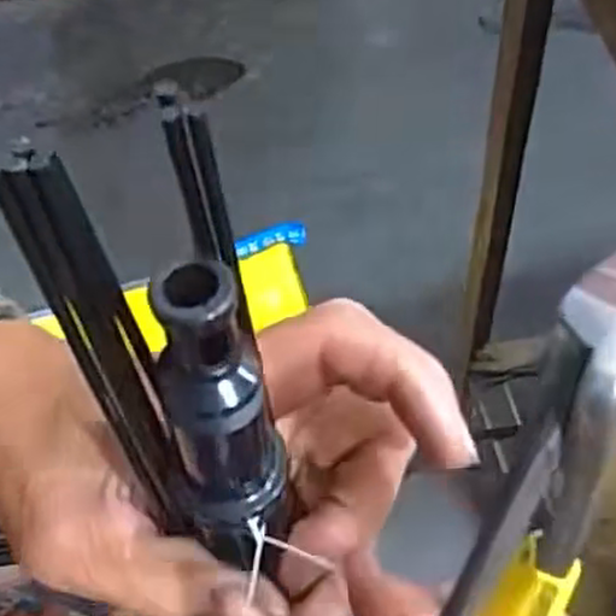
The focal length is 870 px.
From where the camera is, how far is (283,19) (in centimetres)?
158.3

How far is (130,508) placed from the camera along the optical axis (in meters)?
0.198

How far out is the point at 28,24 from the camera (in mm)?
1622

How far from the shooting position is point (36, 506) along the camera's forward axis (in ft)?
0.648

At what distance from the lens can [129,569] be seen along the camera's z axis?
0.192 meters

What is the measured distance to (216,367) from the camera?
141 mm

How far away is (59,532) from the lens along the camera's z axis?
19.5cm

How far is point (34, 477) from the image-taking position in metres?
0.200

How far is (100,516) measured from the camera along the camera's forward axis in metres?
0.196

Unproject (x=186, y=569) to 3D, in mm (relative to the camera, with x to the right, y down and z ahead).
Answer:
(-27, 58, 191)
